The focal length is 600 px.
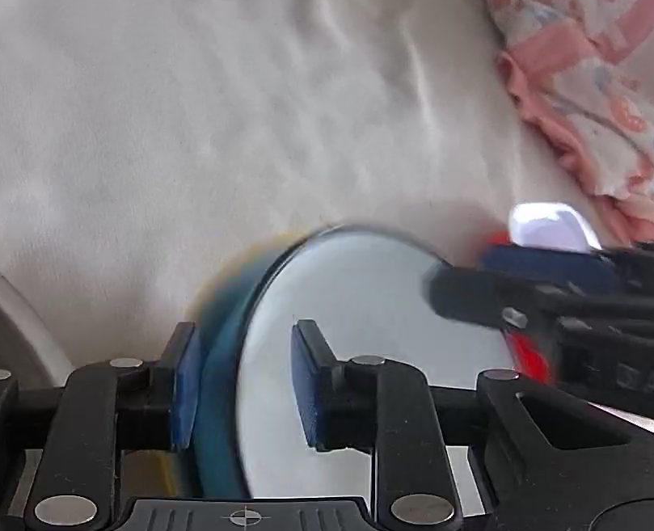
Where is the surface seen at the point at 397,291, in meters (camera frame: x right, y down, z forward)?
(0.023, 0.009, 0.201)

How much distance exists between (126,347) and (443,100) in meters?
0.317

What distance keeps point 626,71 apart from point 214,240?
543 millimetres

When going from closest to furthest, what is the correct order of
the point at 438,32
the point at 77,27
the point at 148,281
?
the point at 148,281
the point at 77,27
the point at 438,32

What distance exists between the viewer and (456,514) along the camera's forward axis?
6.6 cm

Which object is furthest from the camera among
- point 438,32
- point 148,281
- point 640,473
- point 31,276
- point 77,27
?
point 438,32

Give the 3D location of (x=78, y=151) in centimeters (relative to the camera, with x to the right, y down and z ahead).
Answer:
(-11.3, -5.1, 25.5)

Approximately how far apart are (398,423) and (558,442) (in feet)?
0.084

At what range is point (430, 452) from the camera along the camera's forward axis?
0.258 ft

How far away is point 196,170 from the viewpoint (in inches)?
11.38

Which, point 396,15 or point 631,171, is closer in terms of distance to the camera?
point 396,15

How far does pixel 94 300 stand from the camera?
23.3 centimetres

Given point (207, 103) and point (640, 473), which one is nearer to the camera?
point (640, 473)

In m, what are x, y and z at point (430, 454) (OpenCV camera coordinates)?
(0.014, 0.026, 0.078)

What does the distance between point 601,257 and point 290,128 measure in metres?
0.195

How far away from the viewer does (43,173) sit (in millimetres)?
240

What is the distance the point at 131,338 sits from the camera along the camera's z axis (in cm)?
23.6

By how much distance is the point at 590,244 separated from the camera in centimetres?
42.6

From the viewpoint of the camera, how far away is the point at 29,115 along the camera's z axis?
0.809ft

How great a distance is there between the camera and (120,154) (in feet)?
0.877

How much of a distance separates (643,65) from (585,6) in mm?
92

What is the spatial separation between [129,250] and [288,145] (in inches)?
4.69

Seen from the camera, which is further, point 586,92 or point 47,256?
point 586,92
